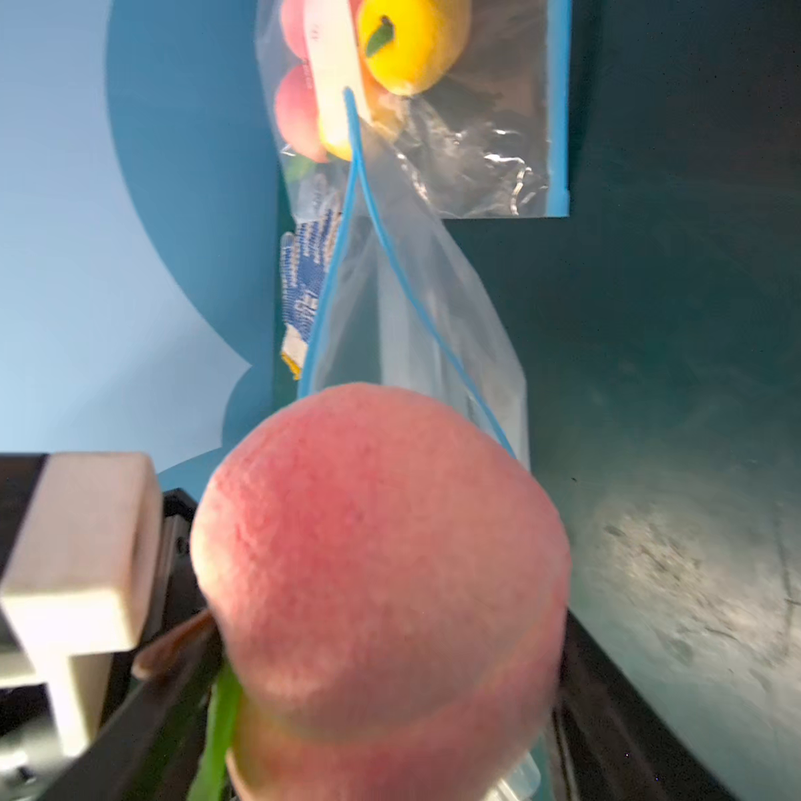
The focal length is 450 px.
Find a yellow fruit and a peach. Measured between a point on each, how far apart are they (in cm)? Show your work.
Yellow fruit: pixel (414, 35), depth ≈ 29.1 cm
Peach: pixel (382, 563), depth ≈ 7.1 cm
Difference across the image ≈ 23.6 cm
Depth difference = 29.1 − 7.1 = 22.0 cm
Total distance = √(difference across the image² + depth difference²) = √(23.6² + 22.0²) = 32.3 cm
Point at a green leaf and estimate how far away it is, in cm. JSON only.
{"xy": [222, 707], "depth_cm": 7.9}
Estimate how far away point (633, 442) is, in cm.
23.4
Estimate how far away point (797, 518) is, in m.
0.18
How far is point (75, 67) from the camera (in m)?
0.52
